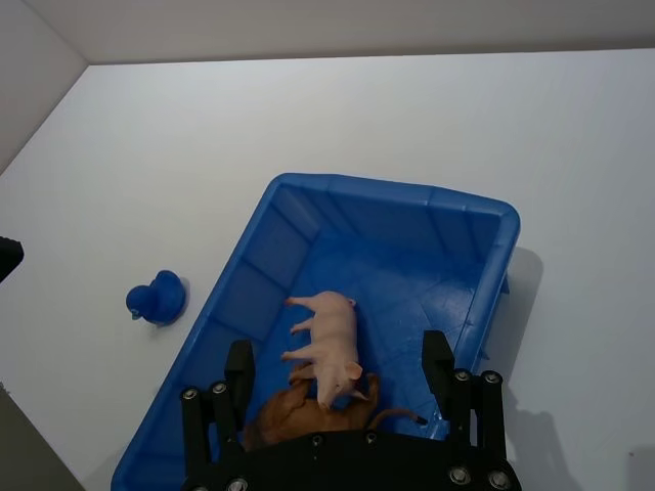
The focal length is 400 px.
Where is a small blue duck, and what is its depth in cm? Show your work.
Location: (157, 299)
Opposite edges: (148, 285), (171, 323)
Size in pixels = sqrt((171 - 148)^2 + (323 - 285)^2) = 44 px
Physical size: about 4.2 cm
Distance = focal length * physical size / size in pixels = 400 * 4.2 / 44 = 38.2 cm
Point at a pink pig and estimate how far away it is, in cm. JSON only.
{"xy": [330, 343], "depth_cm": 25.2}
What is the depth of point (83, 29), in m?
0.716
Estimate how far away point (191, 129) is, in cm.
53.6
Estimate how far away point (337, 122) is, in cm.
42.0
